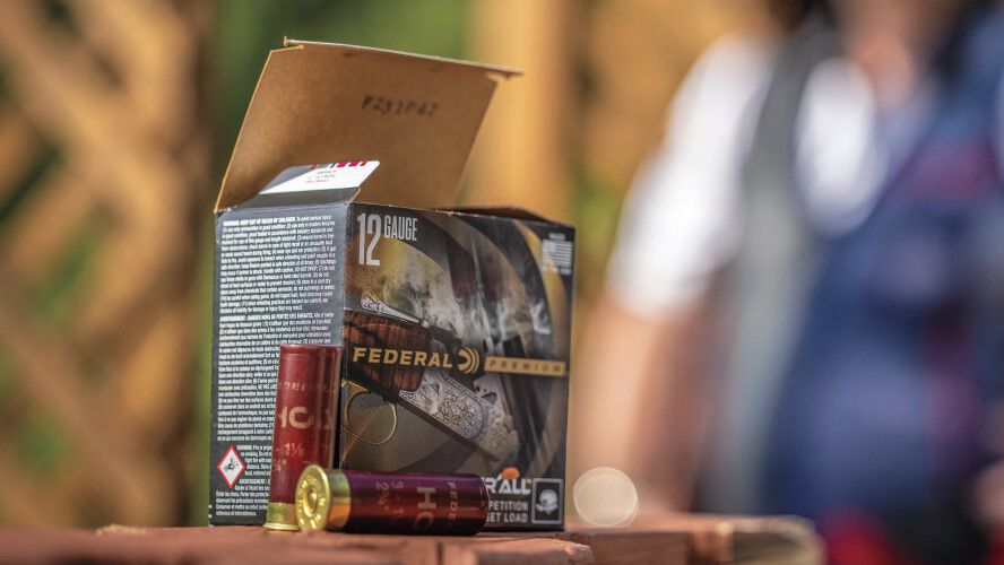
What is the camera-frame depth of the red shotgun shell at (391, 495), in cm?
121.6
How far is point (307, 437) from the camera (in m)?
1.232
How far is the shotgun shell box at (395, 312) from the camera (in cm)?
128.5
